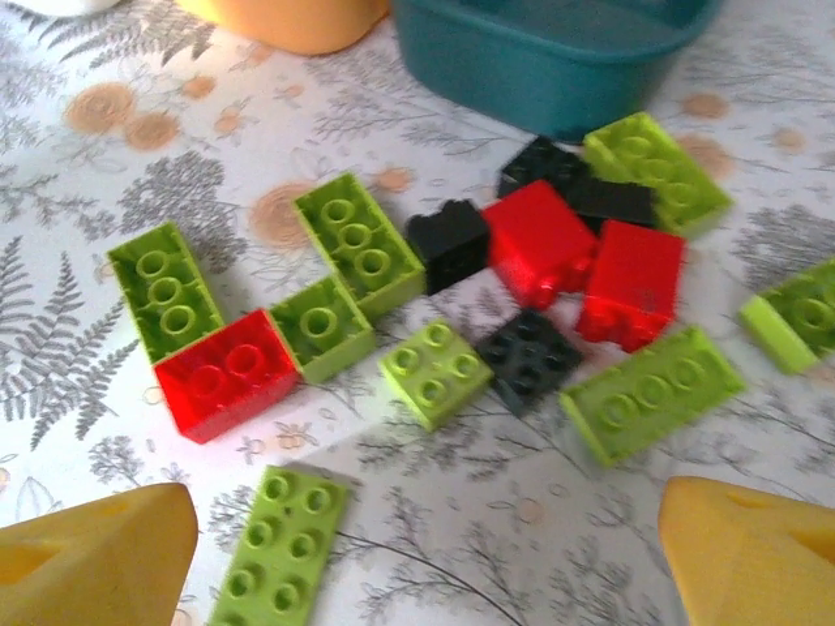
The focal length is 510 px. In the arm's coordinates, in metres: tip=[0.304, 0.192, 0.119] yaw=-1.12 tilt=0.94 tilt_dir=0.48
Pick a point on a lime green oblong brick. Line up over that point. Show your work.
Lime green oblong brick: at (676, 378)
Going straight down, the gripper lands at: (438, 548)
Error right in the picture ~ 0.095 m
Error up in the picture ~ 0.056 m
Picture right, in the arm's axes = (cos(yaw), sin(yaw)) = (cos(-1.12), sin(-1.12)) = (0.436, -0.900)
Picture up, in the arm's axes = (-sin(yaw), cos(yaw)) = (0.900, 0.436)
Move = error right * picture right + error up * picture up = 0.095 * (0.436, -0.900) + 0.056 * (0.900, 0.436) = (0.092, -0.061) m
New position = tip + move = (0.304, 0.192) + (0.092, -0.061) = (0.396, 0.131) m
Distance to move = sqrt(0.092**2 + (-0.061)**2) = 0.110 m
Already lined up (within 0.02 m)? 0.110 >= 0.02, so no
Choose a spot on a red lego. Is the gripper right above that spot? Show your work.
Red lego: at (543, 247)
Going straight down, the gripper lands at: (438, 548)
Error right in the picture ~ 0.046 m
Error up in the picture ~ 0.106 m
Picture right, in the arm's axes = (cos(yaw), sin(yaw)) = (cos(-1.12), sin(-1.12)) = (0.436, -0.900)
Picture up, in the arm's axes = (-sin(yaw), cos(yaw)) = (0.900, 0.436)
Move = error right * picture right + error up * picture up = 0.046 * (0.436, -0.900) + 0.106 * (0.900, 0.436) = (0.115, 0.005) m
New position = tip + move = (0.304, 0.192) + (0.115, 0.005) = (0.419, 0.197) m
Distance to move = sqrt(0.115**2 + 0.005**2) = 0.115 m
Lined up (within 0.02 m)? 0.115 >= 0.02, so no
